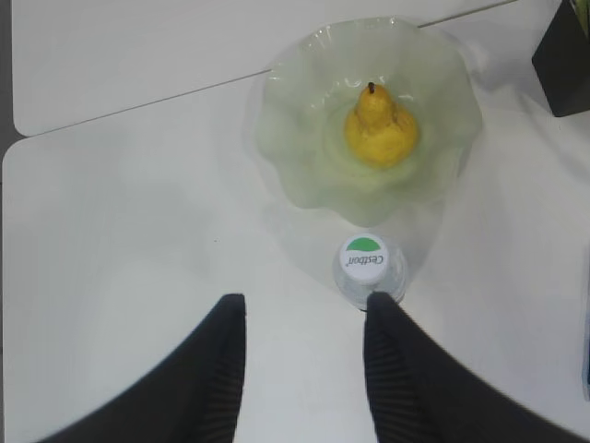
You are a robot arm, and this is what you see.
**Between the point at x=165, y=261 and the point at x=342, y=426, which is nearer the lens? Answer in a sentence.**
Checking the point at x=342, y=426 against the point at x=165, y=261, the one with less depth is the point at x=342, y=426.

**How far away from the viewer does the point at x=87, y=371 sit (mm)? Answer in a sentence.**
The point at x=87, y=371 lies at roughly 493 millimetres from the camera.

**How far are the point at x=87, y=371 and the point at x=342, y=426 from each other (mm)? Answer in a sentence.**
The point at x=87, y=371 and the point at x=342, y=426 are 277 millimetres apart.

